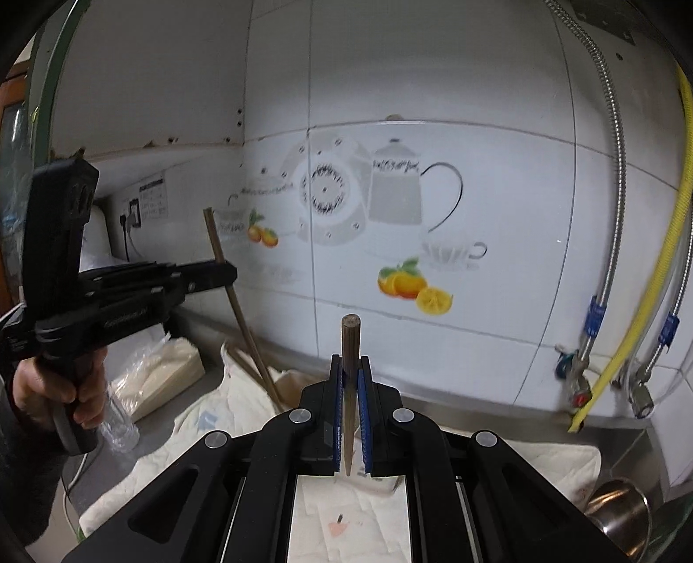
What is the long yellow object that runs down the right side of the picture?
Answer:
A yellow hose
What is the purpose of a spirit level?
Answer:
A spirit level is used to check whether a surface is perfectly horizontal or vertical.
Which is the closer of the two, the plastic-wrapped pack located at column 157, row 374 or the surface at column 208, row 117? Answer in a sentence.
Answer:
The surface at column 208, row 117 is the nearer one.
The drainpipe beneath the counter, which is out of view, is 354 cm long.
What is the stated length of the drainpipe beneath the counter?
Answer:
354 cm
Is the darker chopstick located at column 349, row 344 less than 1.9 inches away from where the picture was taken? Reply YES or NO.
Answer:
NO
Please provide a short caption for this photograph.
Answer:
Handheld grippers at work in a kitchen
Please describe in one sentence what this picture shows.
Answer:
A black gripper holds an upright wooden stick above a kitchen counter with a pale cloth, while a hand at the left grips a second black device in front of a tiled wall.
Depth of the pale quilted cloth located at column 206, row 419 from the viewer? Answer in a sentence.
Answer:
It's about 16.0 inches away.
